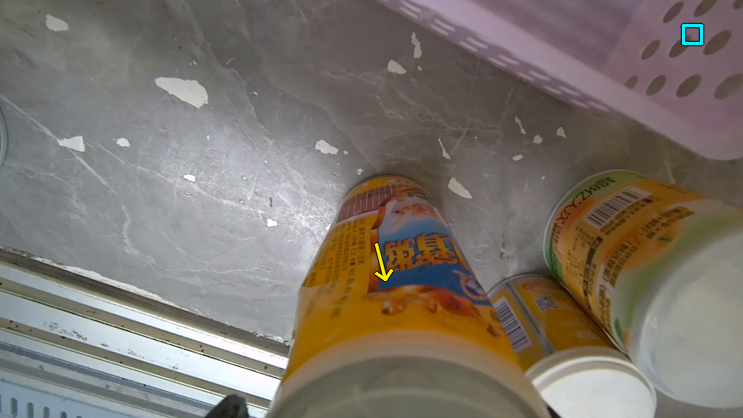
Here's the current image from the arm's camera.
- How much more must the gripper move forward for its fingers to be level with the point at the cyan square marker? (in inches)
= 4
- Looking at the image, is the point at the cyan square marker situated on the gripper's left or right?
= right
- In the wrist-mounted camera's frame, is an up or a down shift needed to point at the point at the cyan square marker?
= up
